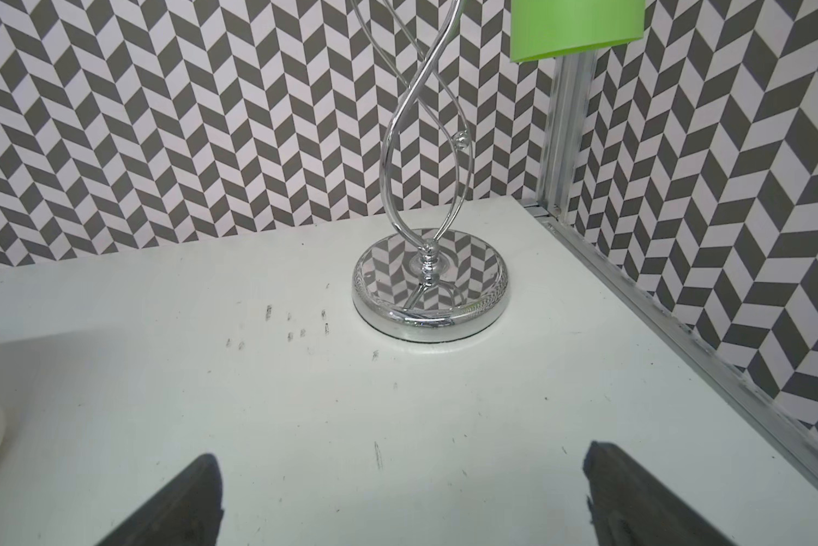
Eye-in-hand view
Distance the end effector must still advance to come level with the rack at x=430, y=289? -> 211mm.
